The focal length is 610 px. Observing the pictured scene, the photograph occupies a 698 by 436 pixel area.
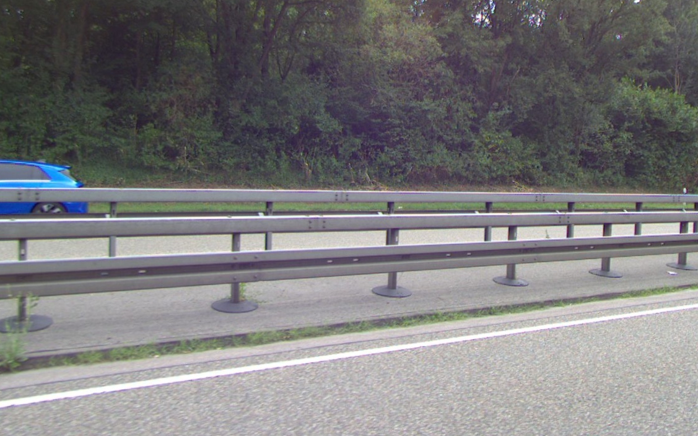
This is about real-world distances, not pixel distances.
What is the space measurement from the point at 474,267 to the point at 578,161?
31537 mm

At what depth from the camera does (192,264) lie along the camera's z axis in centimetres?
614

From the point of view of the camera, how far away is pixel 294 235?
1135 centimetres

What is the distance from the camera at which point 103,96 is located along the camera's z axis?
25.7 metres

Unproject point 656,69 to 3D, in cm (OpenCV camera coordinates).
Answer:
(2256, -1045, 4329)

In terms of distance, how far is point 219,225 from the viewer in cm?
646

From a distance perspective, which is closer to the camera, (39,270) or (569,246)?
(39,270)

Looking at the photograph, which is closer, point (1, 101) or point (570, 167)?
point (1, 101)

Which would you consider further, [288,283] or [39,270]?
[288,283]

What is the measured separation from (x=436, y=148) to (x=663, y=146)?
17554mm

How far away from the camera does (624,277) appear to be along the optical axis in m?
8.86

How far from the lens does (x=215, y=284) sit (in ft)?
23.7

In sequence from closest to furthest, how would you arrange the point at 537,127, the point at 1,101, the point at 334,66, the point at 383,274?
the point at 383,274 → the point at 1,101 → the point at 334,66 → the point at 537,127

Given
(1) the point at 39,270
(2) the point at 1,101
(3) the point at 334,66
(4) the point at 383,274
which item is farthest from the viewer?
(3) the point at 334,66

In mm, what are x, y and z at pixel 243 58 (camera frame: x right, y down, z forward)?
(-4505, -6601, 26059)

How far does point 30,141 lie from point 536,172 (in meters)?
24.6

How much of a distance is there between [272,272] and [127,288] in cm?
163

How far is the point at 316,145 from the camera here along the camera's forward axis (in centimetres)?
2725

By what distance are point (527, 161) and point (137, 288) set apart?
28.7 meters

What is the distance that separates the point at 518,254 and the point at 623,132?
3277cm

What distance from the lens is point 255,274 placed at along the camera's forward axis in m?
6.46

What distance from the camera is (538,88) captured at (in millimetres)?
32505

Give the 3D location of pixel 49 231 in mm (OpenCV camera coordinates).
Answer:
(-2733, 109, 5710)
